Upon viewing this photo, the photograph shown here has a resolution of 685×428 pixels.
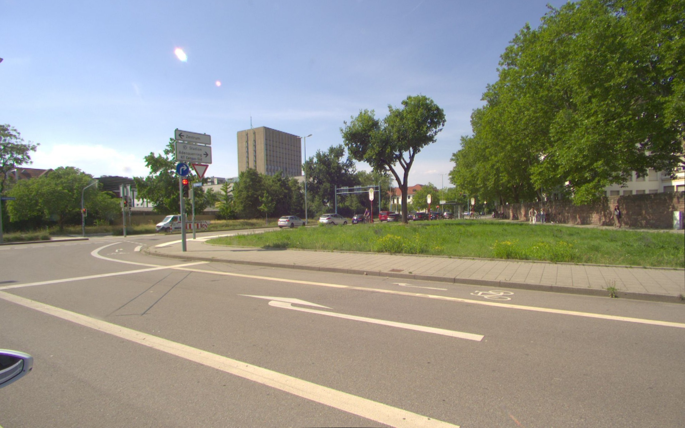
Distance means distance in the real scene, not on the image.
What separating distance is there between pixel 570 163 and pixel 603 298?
21.3 meters

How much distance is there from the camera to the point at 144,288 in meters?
7.95

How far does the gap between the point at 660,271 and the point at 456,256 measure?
4912mm

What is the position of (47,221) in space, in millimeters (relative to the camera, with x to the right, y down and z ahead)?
(-42521, 163, 50473)

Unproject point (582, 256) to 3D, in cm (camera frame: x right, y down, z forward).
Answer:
(671, 98, 982)

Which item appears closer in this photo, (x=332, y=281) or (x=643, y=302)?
(x=643, y=302)

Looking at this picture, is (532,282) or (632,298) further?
(532,282)

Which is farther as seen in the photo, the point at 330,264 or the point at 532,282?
the point at 330,264

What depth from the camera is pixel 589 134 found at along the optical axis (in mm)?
23511

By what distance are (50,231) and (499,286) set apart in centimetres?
5280

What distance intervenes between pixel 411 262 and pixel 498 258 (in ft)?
8.61

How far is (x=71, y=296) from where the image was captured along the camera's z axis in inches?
278

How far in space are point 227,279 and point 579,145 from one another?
80.0 feet

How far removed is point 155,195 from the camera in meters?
54.8

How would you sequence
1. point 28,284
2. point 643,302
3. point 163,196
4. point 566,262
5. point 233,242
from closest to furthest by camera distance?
point 643,302 < point 28,284 < point 566,262 < point 233,242 < point 163,196

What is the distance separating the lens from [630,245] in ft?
43.0

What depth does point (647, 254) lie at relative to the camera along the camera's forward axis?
1081cm

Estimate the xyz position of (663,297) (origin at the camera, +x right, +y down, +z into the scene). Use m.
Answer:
(5.85, 1.36, 6.39)

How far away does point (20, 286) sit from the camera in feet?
26.9

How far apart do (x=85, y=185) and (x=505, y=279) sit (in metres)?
49.9

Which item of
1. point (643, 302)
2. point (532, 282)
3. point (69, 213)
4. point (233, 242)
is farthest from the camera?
point (69, 213)

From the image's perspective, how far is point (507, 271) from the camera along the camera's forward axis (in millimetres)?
8970

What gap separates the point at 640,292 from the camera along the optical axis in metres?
6.67
